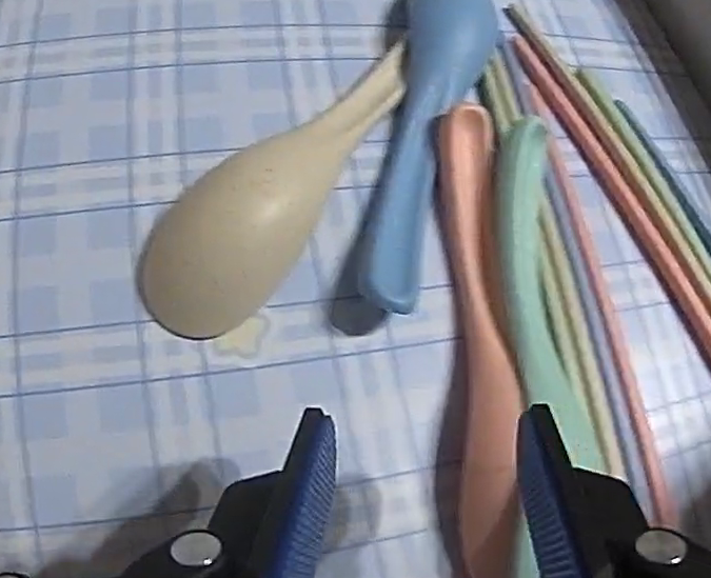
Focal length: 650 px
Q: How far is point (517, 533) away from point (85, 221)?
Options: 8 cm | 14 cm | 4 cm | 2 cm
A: 14 cm
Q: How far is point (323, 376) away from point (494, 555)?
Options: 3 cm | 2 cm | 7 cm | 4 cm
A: 7 cm
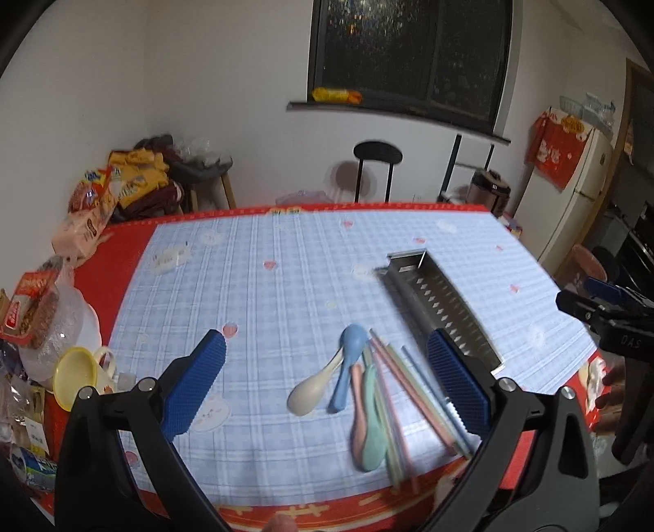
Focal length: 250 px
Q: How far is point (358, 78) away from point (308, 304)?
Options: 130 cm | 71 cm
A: 130 cm
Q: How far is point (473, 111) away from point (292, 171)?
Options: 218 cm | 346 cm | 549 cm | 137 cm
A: 137 cm
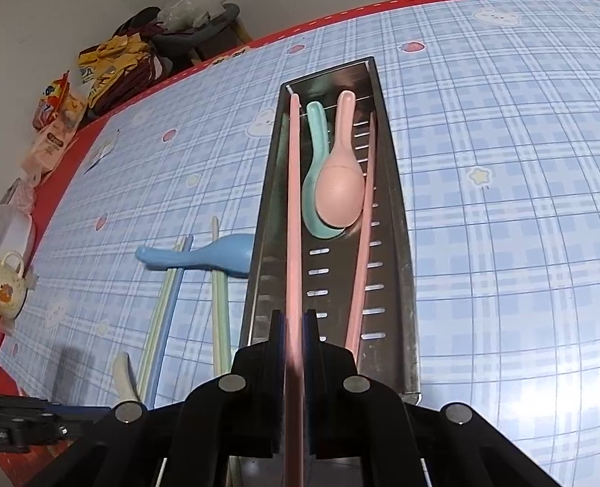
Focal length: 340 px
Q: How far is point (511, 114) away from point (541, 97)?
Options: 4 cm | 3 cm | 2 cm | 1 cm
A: 4 cm
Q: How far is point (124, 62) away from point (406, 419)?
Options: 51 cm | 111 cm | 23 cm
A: 111 cm
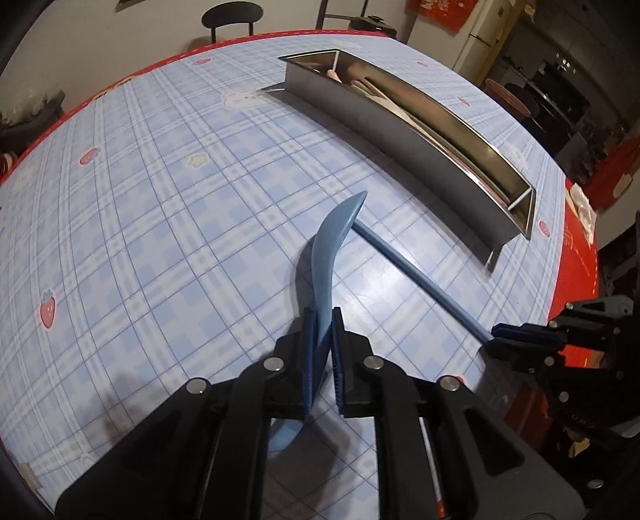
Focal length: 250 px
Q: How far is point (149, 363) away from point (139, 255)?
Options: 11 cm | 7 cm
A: 7 cm
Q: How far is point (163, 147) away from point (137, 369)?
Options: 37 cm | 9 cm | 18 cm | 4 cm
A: 18 cm
